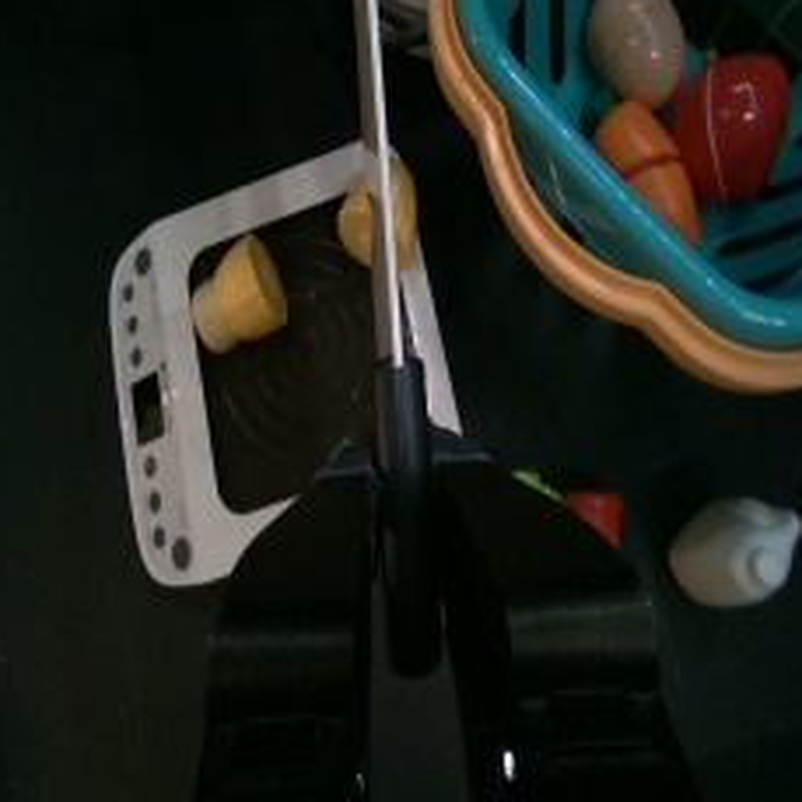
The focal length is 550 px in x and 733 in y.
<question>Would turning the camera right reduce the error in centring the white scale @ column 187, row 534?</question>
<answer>No</answer>
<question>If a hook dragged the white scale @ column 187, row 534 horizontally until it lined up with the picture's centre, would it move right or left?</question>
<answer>Right</answer>
